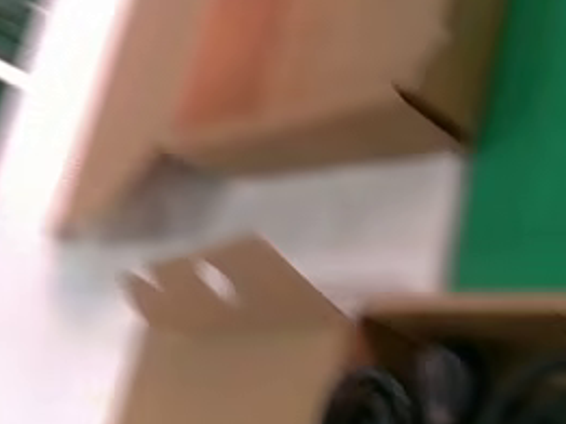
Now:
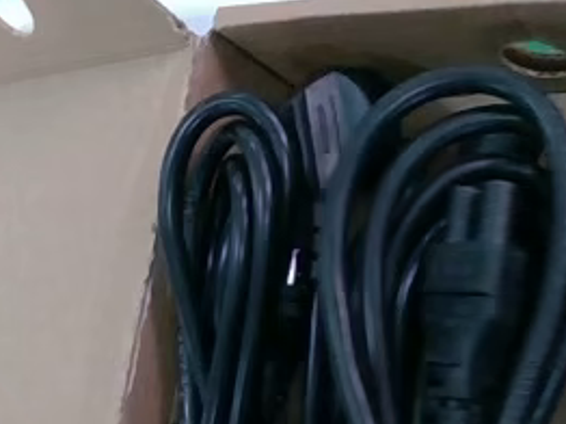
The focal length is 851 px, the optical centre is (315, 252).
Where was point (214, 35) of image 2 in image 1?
[362, 320]
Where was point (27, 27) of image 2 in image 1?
[230, 300]
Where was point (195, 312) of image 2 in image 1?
out of view
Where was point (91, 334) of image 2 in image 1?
out of view
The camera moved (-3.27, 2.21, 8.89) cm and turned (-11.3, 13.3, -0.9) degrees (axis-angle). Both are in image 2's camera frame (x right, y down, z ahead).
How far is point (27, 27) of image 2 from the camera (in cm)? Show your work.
In image 1: (230, 300)
Lens distortion: small
With the camera's turn undone = (230, 300) rotated by (11.3, -13.3, 0.9) degrees = (20, 126)
Parallax in y = 126 - 27 = 99 px
Pixels from centre = 126 - 252 = -126 px
Depth = (focal length * move down - pixels from centre * move ahead) / parallax = (851 * 2.21 - (-126) * 8.89) / 99 = (1880.71 - (-1120.14)) / 99 = 3000.85 / 99 = 30.3 cm
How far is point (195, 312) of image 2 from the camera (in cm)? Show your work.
In image 1: out of view, so can't triangulate
Estimated depth: about 23.9 cm
